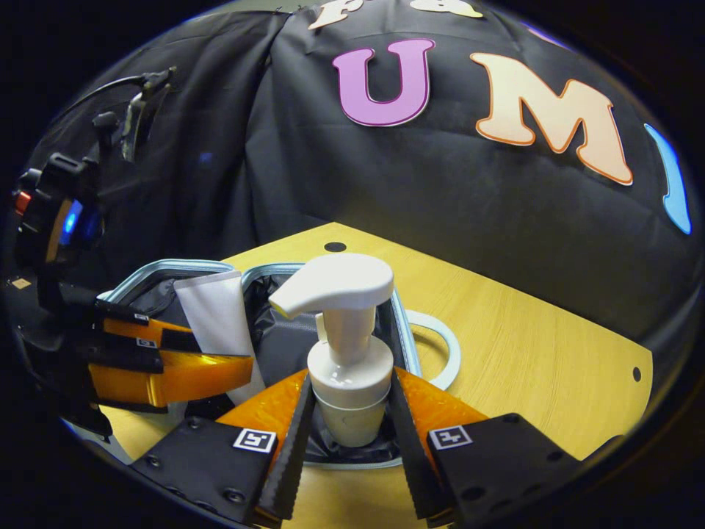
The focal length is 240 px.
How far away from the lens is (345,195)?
0.642 metres

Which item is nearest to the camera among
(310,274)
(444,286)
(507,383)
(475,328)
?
(310,274)

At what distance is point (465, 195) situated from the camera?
43.7 centimetres

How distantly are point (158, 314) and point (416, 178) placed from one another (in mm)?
604

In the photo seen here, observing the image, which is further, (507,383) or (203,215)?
(203,215)

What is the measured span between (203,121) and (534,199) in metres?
1.031

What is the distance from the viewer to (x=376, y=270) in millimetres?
93

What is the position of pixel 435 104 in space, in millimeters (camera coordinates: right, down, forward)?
(181, -400, 382)

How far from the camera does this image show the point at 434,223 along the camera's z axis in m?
0.512

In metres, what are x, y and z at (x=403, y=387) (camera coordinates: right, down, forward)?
(0.029, 0.079, 0.115)

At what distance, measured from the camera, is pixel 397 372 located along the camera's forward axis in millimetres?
133

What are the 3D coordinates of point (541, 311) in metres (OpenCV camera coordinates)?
(0.392, 0.108, 0.364)

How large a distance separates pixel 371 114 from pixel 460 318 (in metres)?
0.556

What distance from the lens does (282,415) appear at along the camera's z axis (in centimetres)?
8.6

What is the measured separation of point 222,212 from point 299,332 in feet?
2.430

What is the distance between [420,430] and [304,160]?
0.786m

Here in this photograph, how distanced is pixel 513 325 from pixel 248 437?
1.421ft

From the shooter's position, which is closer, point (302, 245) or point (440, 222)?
point (440, 222)

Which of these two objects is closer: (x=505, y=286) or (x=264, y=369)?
(x=264, y=369)

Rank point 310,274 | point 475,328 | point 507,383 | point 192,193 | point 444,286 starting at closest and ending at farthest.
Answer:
point 310,274
point 507,383
point 475,328
point 444,286
point 192,193

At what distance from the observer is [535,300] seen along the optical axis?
397mm

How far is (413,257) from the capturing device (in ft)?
1.781

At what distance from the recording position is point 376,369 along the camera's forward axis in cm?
10.9
